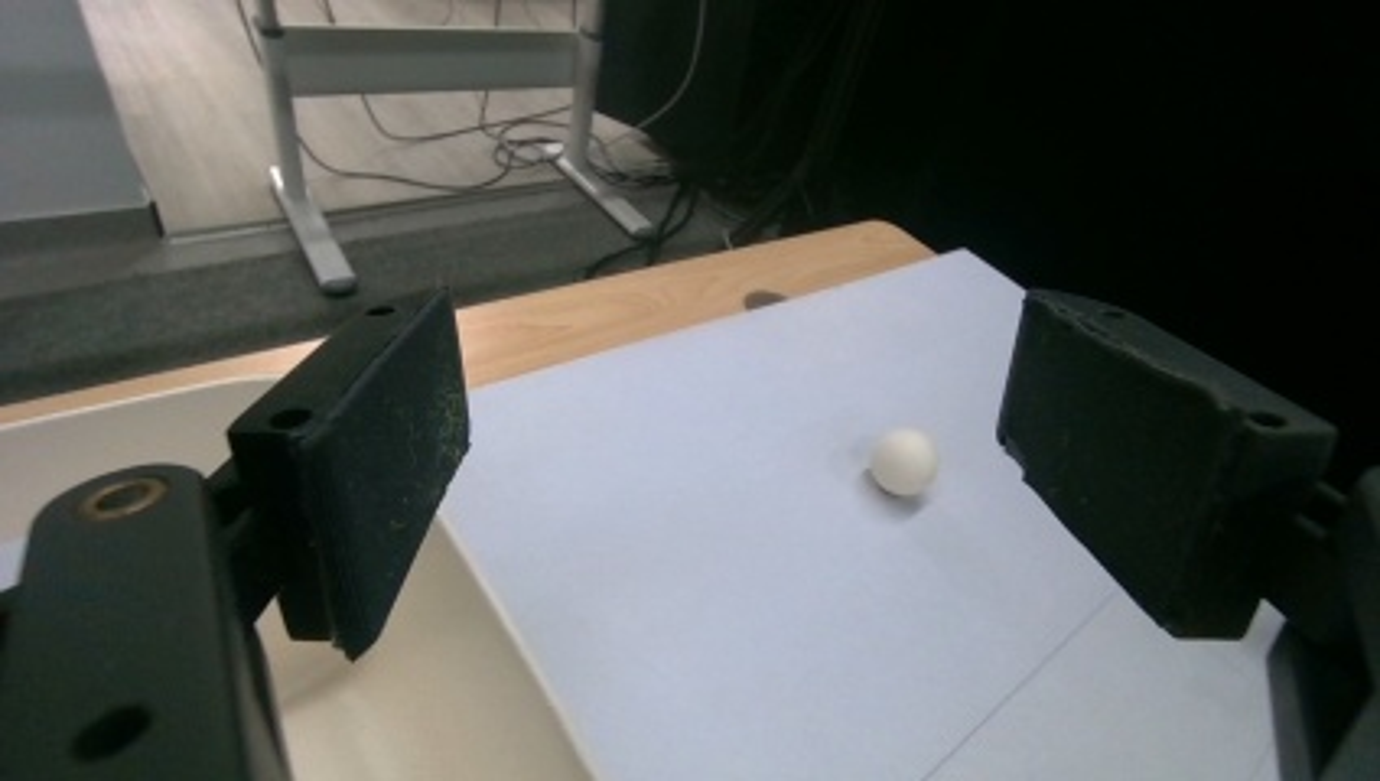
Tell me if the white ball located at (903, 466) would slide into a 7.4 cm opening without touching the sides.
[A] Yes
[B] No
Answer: [A] Yes
